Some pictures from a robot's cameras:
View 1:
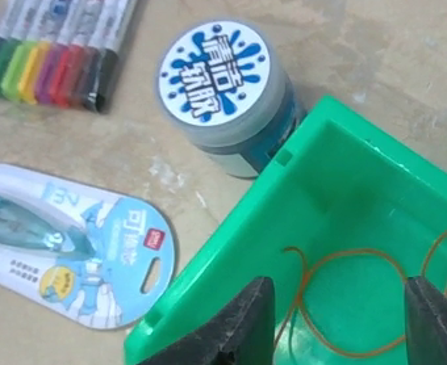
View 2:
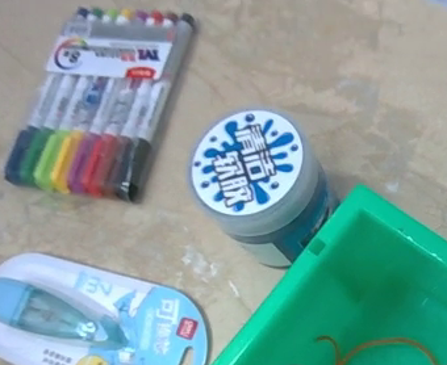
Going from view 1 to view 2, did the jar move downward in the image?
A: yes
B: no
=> A
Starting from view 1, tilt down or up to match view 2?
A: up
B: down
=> A
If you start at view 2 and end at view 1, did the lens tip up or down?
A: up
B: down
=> B
